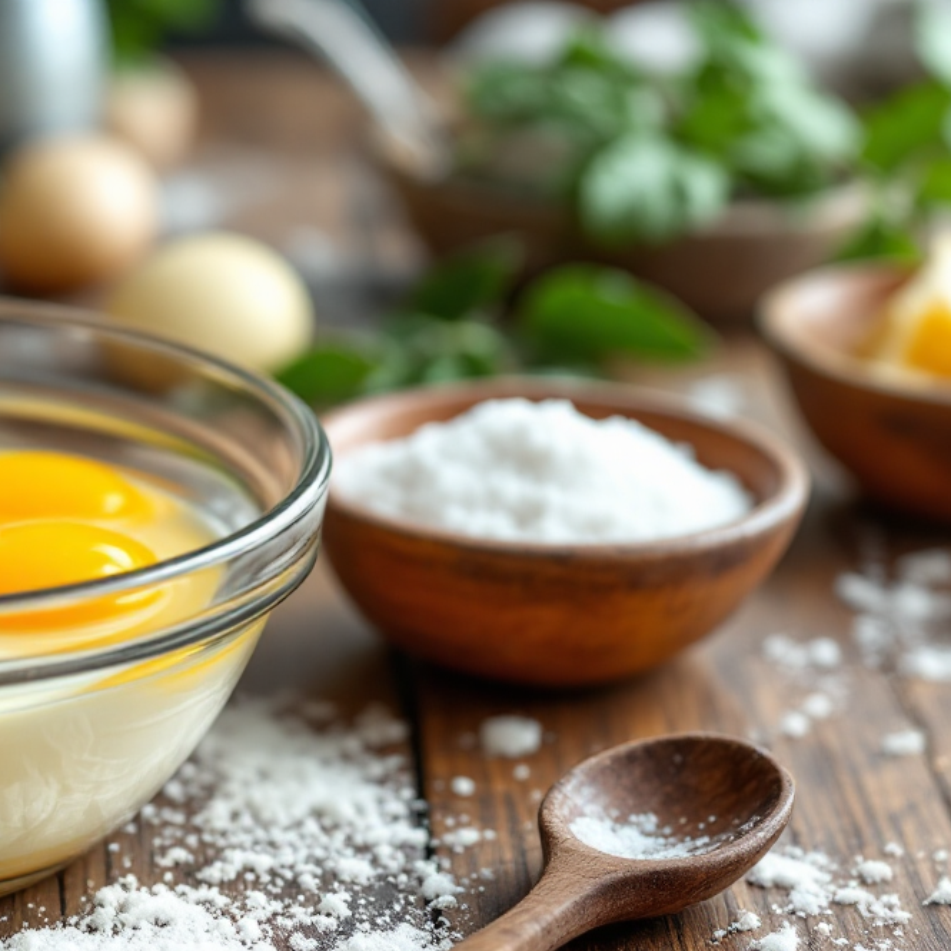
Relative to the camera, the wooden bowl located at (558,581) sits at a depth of 54.0 centimetres.
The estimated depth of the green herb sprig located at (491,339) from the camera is 72.0 centimetres.
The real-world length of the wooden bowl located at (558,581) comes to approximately 9.0 centimetres.
